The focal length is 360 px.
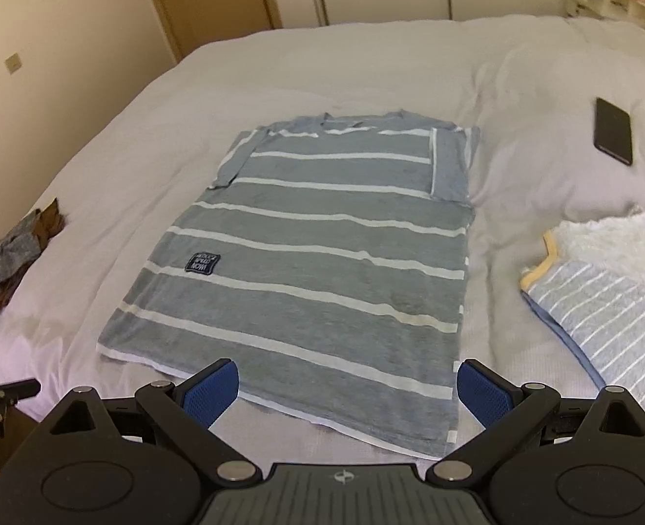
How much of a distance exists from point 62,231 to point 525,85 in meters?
1.082

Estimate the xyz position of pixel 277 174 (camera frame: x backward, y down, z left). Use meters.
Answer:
(-0.650, -0.159, 0.083)

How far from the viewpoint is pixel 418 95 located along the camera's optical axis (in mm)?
732

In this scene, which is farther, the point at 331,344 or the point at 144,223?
the point at 144,223

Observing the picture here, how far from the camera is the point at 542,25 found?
84.3 centimetres

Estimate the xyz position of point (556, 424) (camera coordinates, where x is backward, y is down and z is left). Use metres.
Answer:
(-0.069, 0.039, -0.057)

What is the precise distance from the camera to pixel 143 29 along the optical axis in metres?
1.899

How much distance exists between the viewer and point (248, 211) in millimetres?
587

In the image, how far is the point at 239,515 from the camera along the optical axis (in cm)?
4.4

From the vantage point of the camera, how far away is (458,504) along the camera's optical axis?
0.148 ft

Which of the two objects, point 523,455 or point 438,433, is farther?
point 438,433

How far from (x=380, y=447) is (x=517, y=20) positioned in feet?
4.345

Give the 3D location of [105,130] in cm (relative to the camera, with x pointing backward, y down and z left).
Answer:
(-105.5, -46.4, 76.1)

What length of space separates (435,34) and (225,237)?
0.975 meters

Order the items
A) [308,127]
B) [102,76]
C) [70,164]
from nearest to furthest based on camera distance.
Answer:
[308,127]
[70,164]
[102,76]

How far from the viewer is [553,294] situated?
368 millimetres

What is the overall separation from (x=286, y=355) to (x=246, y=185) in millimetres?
361

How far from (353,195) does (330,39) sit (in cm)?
81.6

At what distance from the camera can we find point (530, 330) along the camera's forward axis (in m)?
0.363

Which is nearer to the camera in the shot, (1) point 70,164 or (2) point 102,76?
(1) point 70,164

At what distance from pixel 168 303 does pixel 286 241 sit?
0.627 ft

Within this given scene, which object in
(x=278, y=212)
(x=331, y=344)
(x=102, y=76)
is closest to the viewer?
(x=331, y=344)

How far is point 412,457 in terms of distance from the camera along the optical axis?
1.004ft
